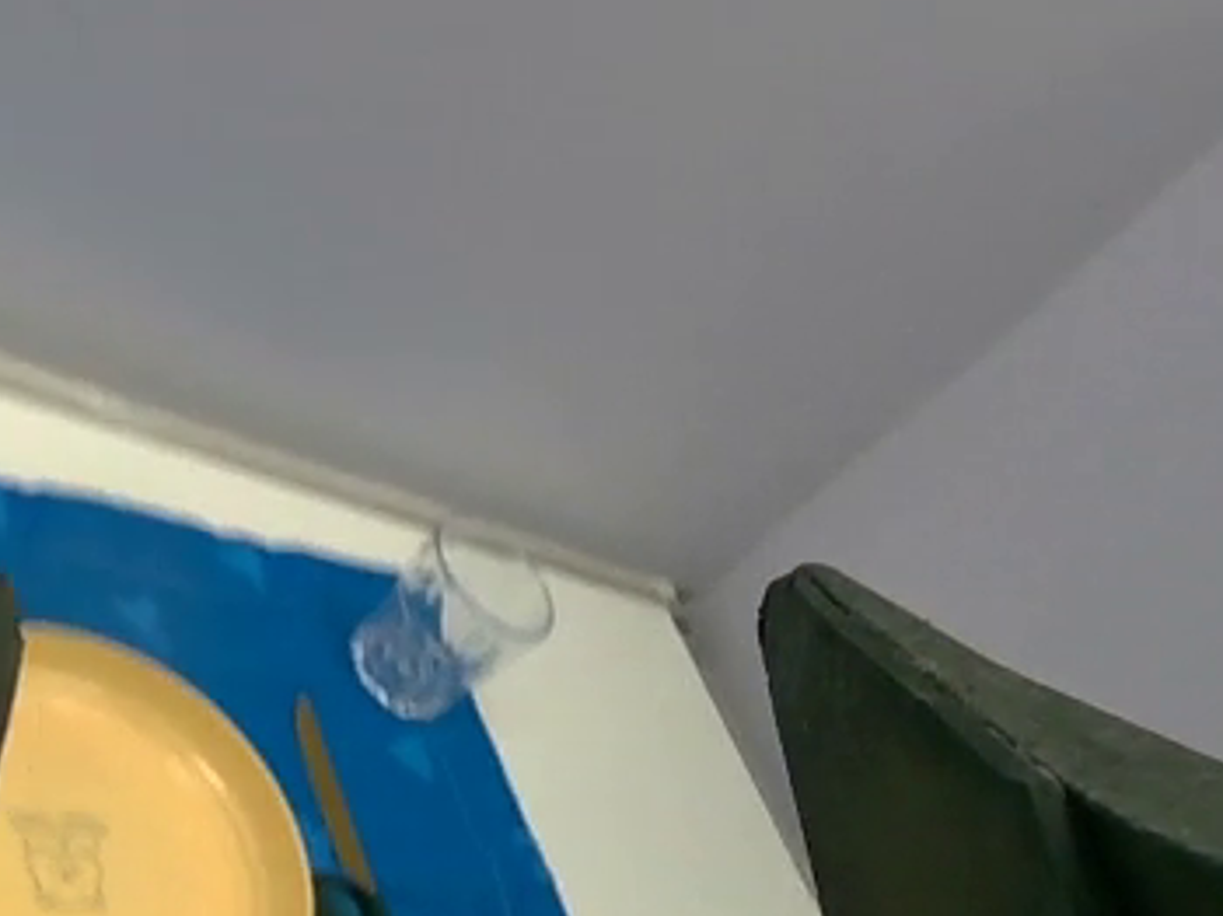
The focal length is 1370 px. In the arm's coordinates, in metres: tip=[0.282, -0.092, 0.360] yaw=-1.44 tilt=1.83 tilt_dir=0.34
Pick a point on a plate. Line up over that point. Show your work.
Plate: at (113, 858)
Going straight down, the gripper lands: below the image
Gap right in the image ≈ 0.111 m
Gap up in the image ≈ 0.260 m
Image right, in the arm's axes = (cos(yaw), sin(yaw)) = (cos(-1.44), sin(-1.44)) = (0.130, -0.991)
Image up, in the arm's axes = (-sin(yaw), cos(yaw)) = (0.991, 0.130)
Move = gap right * image right + gap up * image up = 0.111 * (0.130, -0.991) + 0.260 * (0.991, 0.130) = (0.272, -0.076) m
Target = tip + move = (0.282, -0.092) + (0.272, -0.076) = (0.554, -0.168) m
Distance to move = sqrt(0.272^2 + (-0.076)^2) = 0.282 m
Already lined up (within 0.02 m)? 0.282 >= 0.02, so no
